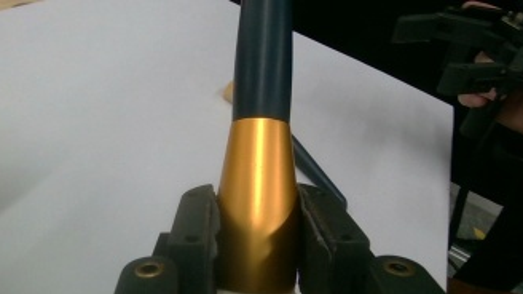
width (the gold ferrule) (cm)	1.9
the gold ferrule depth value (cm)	7.7
